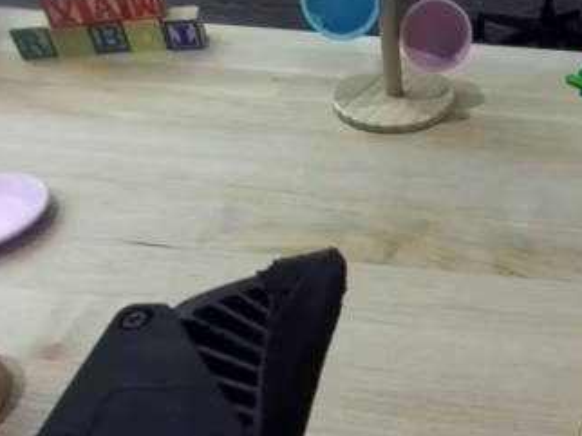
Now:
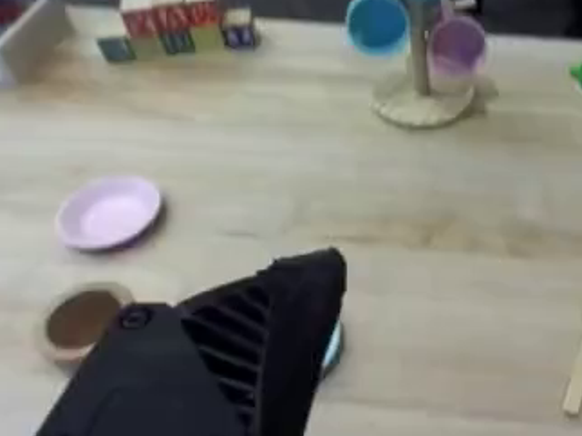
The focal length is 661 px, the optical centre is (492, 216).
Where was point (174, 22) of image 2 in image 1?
[104, 12]
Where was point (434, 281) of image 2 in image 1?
[397, 302]
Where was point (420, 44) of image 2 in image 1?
[391, 30]
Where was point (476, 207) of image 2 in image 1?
[454, 216]
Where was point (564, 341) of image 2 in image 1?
[570, 379]
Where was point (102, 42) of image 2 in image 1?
[16, 34]
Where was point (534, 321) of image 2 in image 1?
[528, 353]
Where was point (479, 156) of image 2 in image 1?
[459, 162]
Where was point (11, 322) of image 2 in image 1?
out of view
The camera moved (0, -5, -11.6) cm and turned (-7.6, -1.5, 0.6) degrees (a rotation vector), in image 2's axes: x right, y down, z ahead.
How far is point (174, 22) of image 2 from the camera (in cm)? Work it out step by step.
Same point in image 1: (104, 12)
Lens distortion: small
With the camera's turn undone = (104, 12) rotated by (7.6, 1.5, -0.6) degrees = (105, -80)
Shift in y = -80 − 22 = -102 px
Pixels from centre = -80 − 216 = -296 px
Depth = (focal length × move down − pixels from centre × move ahead) / shift = (661 × (-5) − (-296) × (-11.6)) / (-102) = (-3305 − 3433.6) / (-102) = -6738.6 / (-102) = 66.1 cm
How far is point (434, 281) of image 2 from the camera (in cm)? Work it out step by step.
Same point in image 1: (397, 302)
Lens distortion: small
With the camera's turn undone = (397, 302) rotated by (7.6, 1.5, -0.6) degrees = (416, 215)
Shift in y = 215 − 281 = -66 px
Pixels from centre = 215 − 216 = -1 px
Depth = (focal length × move down − pixels from centre × move ahead) / shift = (661 × (-5) − (-1) × (-11.6)) / (-66) = (-3305 − 11.6) / (-66) = -3316.6 / (-66) = 50.3 cm
